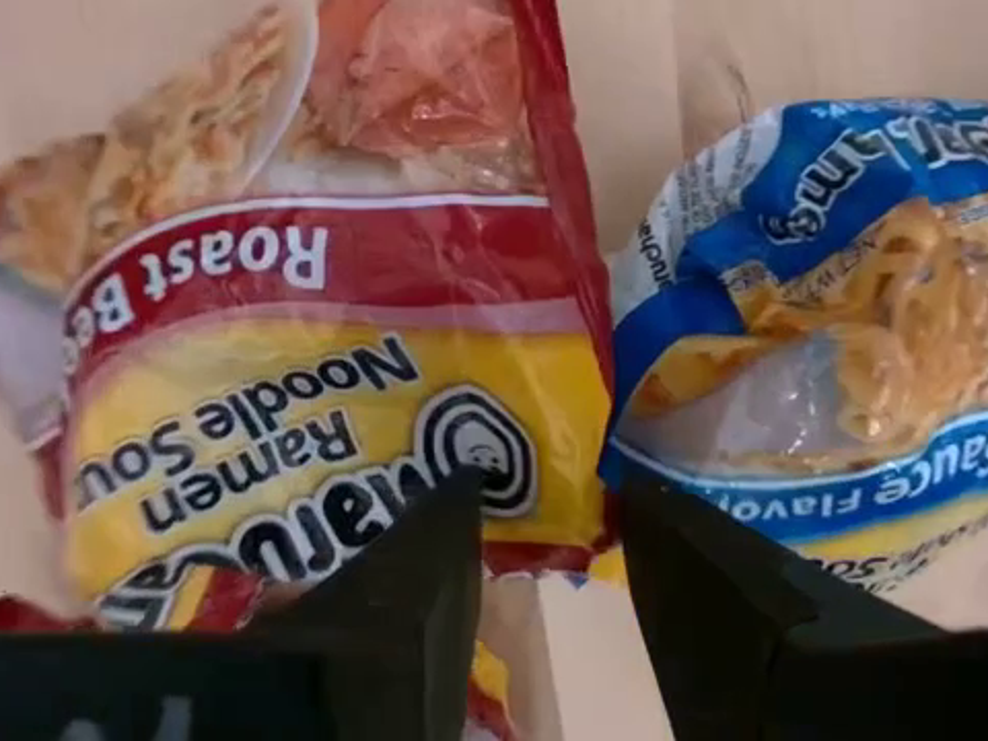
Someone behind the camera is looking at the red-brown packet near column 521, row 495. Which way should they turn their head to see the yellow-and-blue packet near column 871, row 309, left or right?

right

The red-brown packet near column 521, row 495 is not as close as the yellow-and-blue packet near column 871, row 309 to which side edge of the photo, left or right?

right

